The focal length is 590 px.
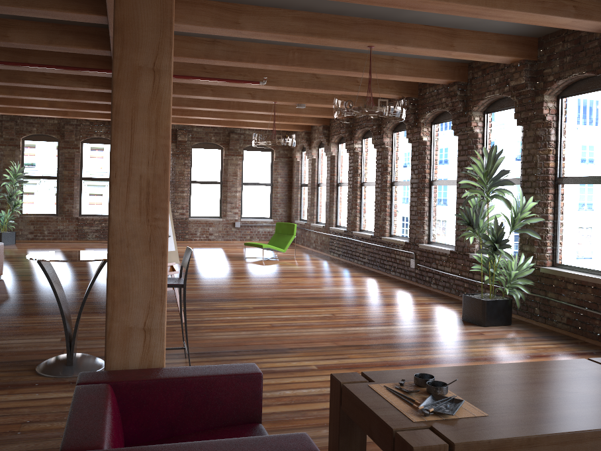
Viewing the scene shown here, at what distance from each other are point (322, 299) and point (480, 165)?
2.89 m

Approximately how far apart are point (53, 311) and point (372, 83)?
5.86 m

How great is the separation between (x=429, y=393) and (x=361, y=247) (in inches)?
368

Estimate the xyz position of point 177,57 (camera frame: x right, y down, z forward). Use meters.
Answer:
(-1.53, -2.09, 7.18)

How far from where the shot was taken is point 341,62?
7767 mm

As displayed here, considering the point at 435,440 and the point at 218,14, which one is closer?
the point at 435,440

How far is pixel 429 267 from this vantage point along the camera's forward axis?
30.9 ft

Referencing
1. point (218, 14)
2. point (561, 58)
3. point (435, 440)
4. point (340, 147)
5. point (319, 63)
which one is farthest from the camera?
point (340, 147)

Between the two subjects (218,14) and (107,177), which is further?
(107,177)

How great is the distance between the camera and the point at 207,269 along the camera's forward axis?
431 inches

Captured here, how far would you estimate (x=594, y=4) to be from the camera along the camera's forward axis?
5349 millimetres

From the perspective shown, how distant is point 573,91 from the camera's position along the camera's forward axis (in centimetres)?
665

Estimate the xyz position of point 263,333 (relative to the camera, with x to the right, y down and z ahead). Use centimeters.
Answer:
(-38, 112, 618)

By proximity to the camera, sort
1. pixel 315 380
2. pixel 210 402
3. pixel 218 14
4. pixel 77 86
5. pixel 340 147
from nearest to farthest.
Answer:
pixel 210 402
pixel 315 380
pixel 218 14
pixel 77 86
pixel 340 147

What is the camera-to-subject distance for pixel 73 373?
4.57 metres

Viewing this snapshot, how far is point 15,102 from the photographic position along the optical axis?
11.9 metres

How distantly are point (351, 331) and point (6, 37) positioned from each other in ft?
16.8

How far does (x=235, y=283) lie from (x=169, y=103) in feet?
22.2

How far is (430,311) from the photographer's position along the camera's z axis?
301 inches

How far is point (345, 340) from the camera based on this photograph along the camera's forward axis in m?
5.99

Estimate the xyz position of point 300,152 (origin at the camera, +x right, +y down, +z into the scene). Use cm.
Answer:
(-1, -209, 1671)

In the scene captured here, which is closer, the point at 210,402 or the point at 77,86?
the point at 210,402

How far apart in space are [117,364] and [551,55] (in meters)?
5.97
